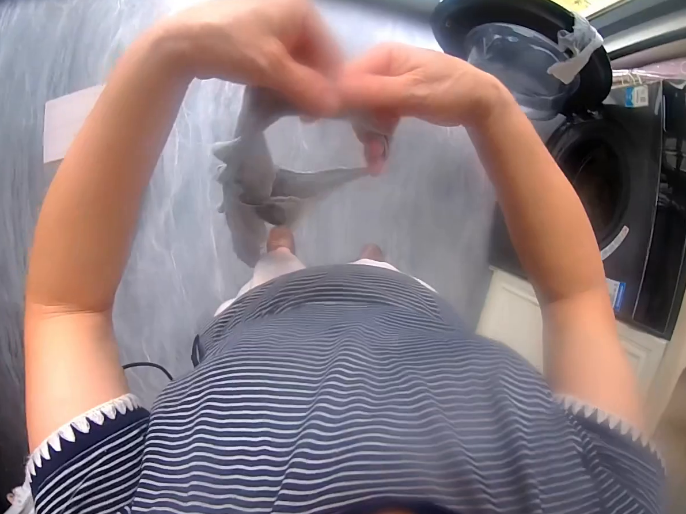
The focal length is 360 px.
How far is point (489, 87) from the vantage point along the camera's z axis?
215 mm

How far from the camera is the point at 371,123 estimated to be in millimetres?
228

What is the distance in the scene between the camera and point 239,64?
0.161m

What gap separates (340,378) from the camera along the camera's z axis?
20.0cm

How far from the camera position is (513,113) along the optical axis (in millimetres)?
225

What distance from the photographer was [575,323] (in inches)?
9.13

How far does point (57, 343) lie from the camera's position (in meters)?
0.177

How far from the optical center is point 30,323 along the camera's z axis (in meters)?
0.170

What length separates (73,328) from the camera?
19.0 centimetres
